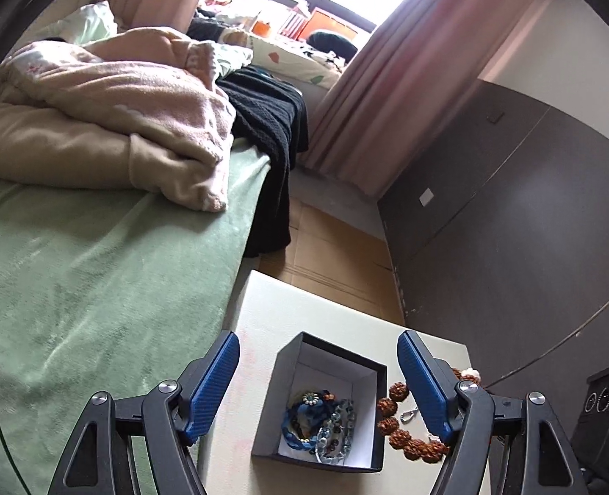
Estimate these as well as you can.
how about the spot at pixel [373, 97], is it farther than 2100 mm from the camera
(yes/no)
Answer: no
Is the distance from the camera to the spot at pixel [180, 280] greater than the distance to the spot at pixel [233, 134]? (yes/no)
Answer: no
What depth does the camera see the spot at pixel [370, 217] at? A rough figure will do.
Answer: 1580 mm
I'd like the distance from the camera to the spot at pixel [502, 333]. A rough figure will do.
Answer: 610 mm
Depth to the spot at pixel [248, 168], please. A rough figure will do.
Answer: 482 mm
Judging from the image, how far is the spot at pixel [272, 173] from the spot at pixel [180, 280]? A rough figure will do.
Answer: 420 mm
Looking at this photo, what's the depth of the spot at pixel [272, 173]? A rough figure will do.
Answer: 616 mm
